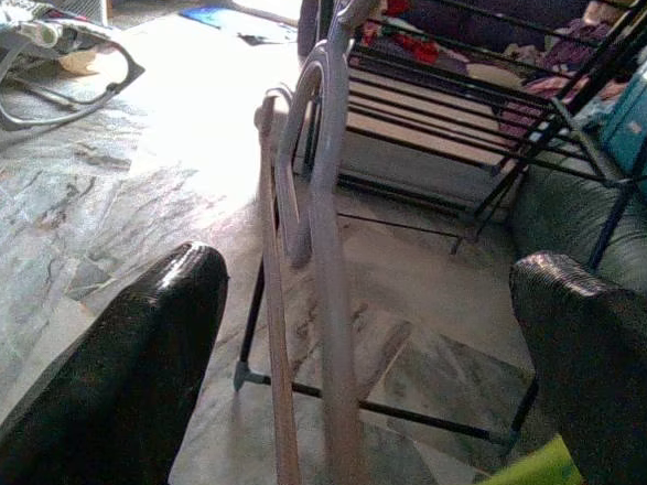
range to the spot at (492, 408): 0.896 m
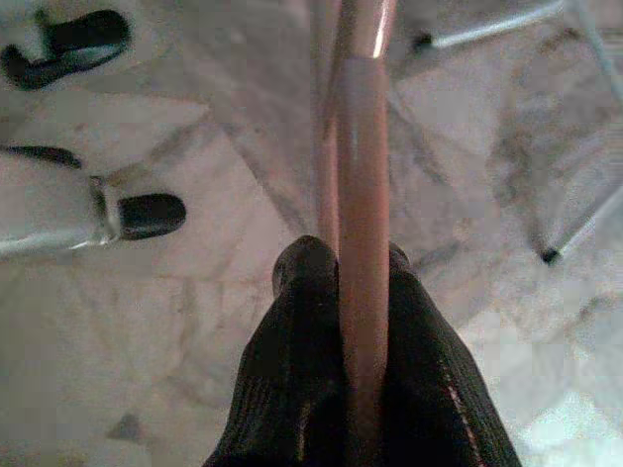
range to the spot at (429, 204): 0.726 m
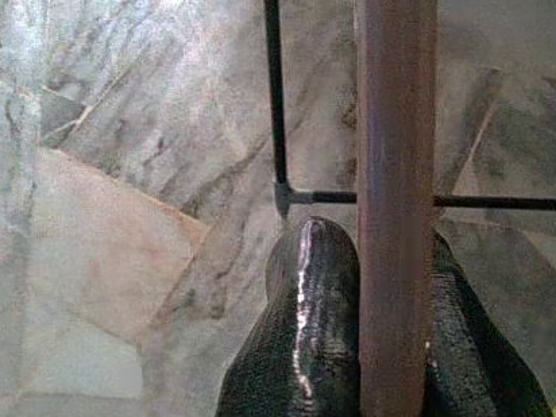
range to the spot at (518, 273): 0.713 m
